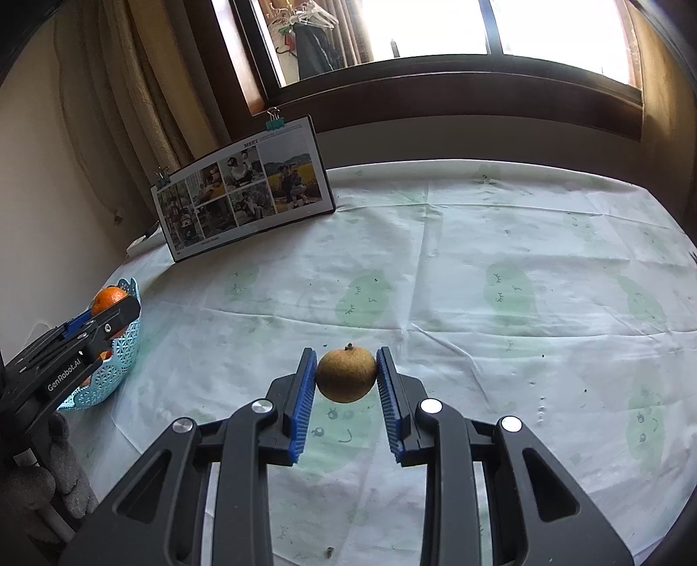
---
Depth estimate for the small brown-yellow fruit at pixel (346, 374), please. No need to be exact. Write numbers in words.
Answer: four inches
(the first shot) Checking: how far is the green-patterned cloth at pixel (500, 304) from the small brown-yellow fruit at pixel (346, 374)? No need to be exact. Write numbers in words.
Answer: six inches
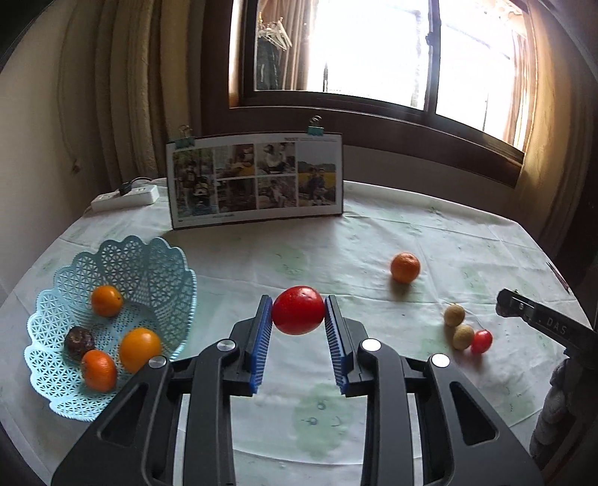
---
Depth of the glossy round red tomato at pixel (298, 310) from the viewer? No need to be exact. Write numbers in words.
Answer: four inches
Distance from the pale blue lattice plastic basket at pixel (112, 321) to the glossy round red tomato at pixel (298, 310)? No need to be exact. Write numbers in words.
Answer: nine inches
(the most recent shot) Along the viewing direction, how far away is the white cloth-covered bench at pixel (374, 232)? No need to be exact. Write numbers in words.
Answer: fourteen inches
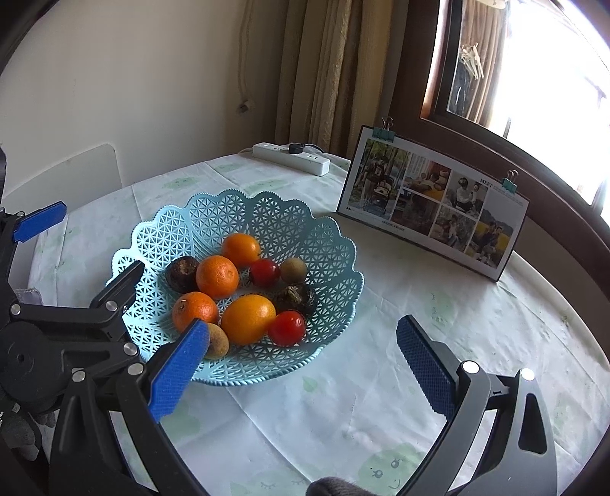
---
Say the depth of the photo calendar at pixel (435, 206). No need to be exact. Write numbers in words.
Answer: twelve inches
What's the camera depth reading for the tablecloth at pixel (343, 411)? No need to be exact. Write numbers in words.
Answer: six inches
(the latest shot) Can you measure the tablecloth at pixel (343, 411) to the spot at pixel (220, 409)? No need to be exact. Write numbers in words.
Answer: four inches
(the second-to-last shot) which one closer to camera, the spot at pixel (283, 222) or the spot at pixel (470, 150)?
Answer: the spot at pixel (283, 222)
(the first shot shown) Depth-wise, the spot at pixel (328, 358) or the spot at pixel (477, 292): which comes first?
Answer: the spot at pixel (328, 358)
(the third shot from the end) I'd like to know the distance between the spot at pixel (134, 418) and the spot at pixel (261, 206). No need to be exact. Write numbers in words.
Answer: thirteen inches
